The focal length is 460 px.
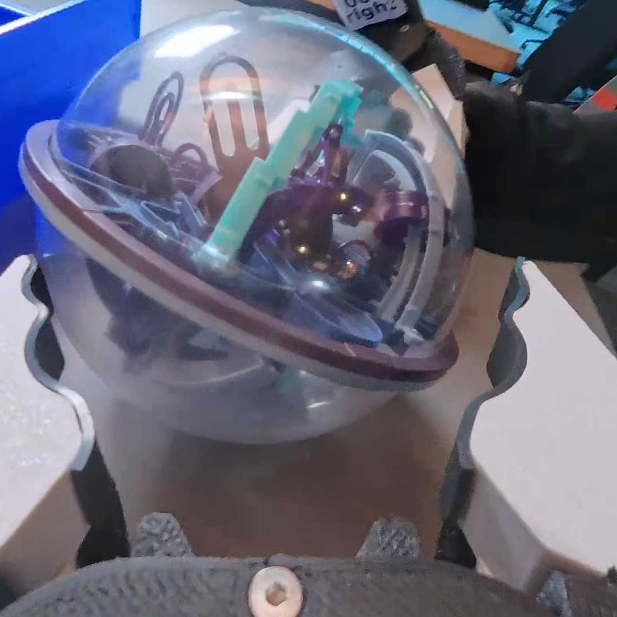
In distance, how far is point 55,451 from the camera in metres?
0.068

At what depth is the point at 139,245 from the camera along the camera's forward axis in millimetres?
92

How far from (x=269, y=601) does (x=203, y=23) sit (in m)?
0.143

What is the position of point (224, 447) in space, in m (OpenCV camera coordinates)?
(-0.038, 0.060, 0.202)

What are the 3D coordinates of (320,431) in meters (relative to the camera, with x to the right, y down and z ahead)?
(0.003, 0.034, 0.132)

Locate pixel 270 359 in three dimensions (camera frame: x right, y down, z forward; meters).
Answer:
(-0.009, 0.012, 0.106)

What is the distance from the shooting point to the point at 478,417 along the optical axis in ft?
0.260

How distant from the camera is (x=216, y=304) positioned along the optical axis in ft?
0.298

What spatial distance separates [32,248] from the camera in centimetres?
24.0

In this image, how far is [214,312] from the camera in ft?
0.299

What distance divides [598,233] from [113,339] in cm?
42.5

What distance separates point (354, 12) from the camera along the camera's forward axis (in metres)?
0.276

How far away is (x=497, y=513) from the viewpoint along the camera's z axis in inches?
2.67

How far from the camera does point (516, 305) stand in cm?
10.9
